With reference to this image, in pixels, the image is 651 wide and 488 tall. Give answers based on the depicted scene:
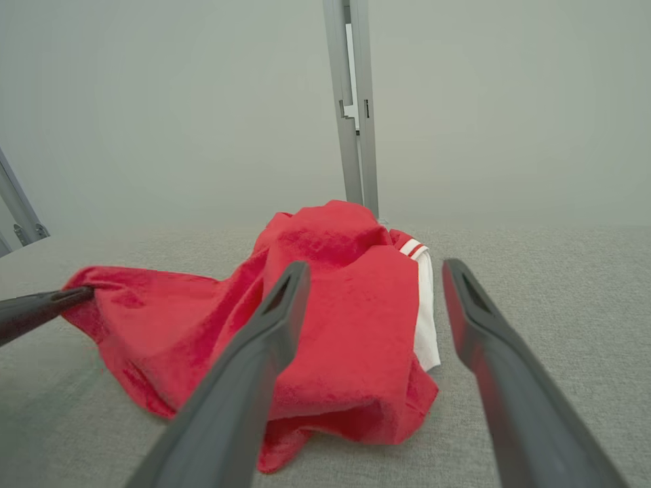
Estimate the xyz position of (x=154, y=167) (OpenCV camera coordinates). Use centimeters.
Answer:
(-42.3, -19.2, 88.0)

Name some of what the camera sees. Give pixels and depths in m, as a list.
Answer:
- garment (337,326): 0.190 m

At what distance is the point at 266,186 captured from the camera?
0.82 m

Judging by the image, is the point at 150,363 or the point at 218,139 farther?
the point at 218,139

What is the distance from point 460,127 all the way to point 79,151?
937 millimetres

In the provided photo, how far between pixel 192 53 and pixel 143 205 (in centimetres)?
42.8

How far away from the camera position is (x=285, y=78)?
692 millimetres

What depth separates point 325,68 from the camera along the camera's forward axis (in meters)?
0.66

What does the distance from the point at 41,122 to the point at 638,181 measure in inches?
54.49

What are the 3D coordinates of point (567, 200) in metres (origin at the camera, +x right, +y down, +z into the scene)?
(0.499, -0.091, 0.637)

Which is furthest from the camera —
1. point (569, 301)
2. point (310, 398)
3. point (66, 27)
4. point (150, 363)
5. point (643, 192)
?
point (66, 27)

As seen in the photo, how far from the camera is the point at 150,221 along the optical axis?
3.170 ft

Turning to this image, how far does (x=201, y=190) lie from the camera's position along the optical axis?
87.7 cm

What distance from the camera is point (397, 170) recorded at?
27.89 inches

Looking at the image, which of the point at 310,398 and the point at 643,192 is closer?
the point at 310,398

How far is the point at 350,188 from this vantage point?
2.516 feet

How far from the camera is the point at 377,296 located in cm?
19.8

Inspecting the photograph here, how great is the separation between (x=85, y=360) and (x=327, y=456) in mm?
225
